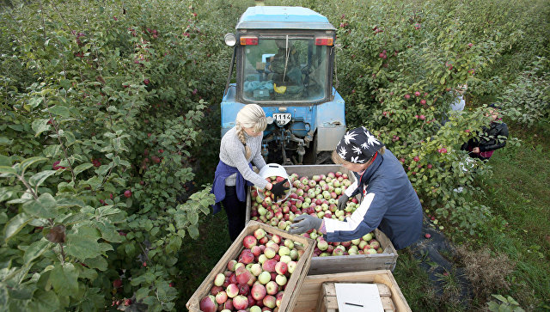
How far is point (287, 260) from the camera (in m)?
2.033
